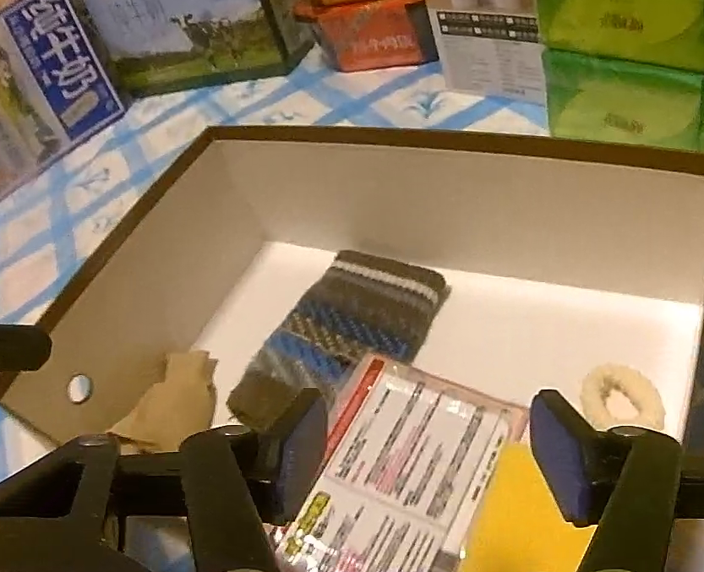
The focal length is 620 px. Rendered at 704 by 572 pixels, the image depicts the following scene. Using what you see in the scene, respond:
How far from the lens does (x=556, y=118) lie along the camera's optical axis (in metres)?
0.481

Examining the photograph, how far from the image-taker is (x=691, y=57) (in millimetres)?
367

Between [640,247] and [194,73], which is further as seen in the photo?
[194,73]

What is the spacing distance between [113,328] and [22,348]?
0.533 feet

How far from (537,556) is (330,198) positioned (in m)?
0.270

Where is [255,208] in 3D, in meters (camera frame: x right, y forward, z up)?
(-0.075, 0.485, 0.059)

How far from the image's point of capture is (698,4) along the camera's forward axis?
0.338 metres

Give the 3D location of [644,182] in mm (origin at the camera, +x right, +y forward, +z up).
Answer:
(149, 296, 53)

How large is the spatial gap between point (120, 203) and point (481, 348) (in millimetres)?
447

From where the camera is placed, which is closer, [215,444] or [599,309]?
[215,444]

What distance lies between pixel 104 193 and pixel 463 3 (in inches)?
17.34

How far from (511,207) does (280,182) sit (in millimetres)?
171

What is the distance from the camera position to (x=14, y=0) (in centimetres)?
67.0

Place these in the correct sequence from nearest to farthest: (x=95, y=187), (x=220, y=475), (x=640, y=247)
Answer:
(x=220, y=475)
(x=640, y=247)
(x=95, y=187)

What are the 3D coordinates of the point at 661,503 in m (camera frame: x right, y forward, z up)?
(0.038, 0.070, -0.028)

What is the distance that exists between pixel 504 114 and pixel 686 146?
17.8 centimetres

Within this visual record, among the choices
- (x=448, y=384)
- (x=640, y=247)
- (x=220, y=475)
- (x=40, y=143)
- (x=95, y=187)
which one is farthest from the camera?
(x=40, y=143)

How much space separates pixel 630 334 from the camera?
34.7 cm

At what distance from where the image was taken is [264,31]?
699 millimetres

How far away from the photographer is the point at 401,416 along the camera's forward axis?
1.148 ft

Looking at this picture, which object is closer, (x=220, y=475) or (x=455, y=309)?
(x=220, y=475)

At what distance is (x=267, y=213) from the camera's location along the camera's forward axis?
1.585 feet

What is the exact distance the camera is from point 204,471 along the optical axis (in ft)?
0.282
